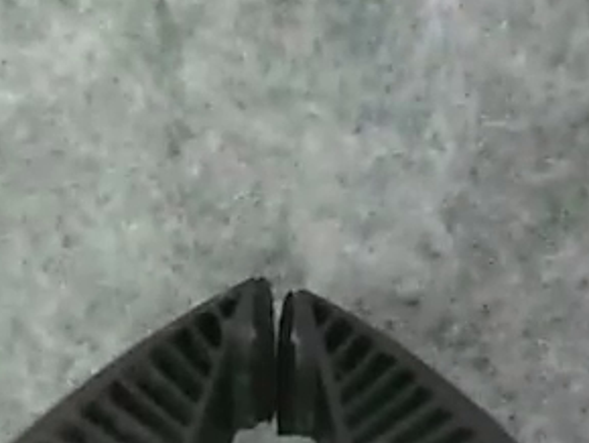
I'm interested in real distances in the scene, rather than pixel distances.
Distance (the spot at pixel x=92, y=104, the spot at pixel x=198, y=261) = 2.7 cm
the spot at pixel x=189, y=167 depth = 13.4 cm
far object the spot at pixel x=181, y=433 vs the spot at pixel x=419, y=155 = the spot at pixel x=419, y=155
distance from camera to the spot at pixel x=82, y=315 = 13.1 cm
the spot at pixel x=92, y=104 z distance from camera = 13.1 cm
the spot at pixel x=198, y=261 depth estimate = 13.4 cm
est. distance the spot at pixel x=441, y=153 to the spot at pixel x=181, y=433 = 6.2 cm
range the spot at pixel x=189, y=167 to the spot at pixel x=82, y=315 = 2.6 cm
